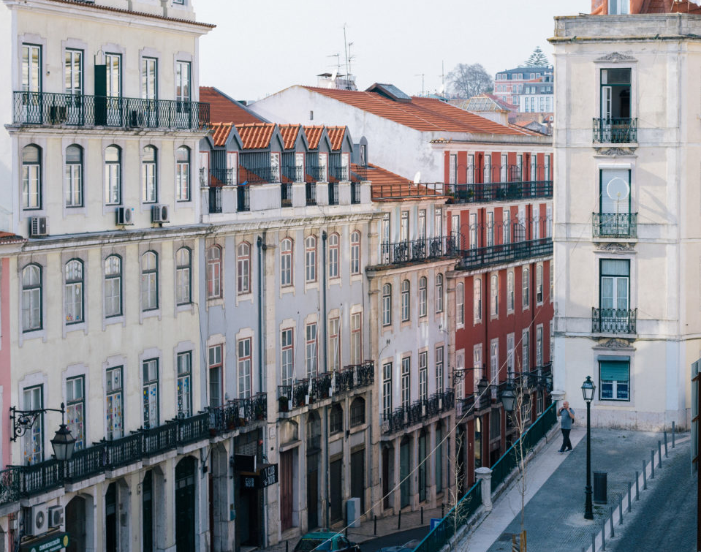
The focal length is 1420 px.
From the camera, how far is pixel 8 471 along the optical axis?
3890 cm

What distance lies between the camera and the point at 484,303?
74.3 metres

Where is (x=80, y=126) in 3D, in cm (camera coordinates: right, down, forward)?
(-808, -445, 4230)

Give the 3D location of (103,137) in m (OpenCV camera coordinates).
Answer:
(-7.62, -4.28, 43.68)

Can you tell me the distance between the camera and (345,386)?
5909cm

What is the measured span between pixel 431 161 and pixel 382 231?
25.1ft

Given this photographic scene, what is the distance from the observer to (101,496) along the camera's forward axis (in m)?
43.5

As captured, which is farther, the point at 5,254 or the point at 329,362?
the point at 329,362

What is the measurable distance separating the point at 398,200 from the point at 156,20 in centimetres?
2044

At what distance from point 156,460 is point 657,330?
17.3 m

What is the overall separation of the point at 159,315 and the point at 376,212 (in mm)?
17591

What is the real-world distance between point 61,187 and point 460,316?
33.1 meters

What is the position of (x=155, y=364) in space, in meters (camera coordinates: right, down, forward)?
(-6.47, 2.93, 46.93)

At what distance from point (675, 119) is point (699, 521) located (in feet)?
60.1

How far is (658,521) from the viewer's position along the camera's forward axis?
38.6 meters

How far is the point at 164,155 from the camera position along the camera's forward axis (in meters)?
47.1

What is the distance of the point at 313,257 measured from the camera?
189ft

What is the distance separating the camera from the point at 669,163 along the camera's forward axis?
47.4m

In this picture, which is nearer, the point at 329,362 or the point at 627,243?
the point at 627,243

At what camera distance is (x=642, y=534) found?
1482 inches

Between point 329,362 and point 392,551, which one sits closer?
point 392,551

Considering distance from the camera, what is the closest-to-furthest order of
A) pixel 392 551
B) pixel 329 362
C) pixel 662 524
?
pixel 662 524, pixel 392 551, pixel 329 362

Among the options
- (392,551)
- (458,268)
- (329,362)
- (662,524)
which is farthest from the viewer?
(458,268)
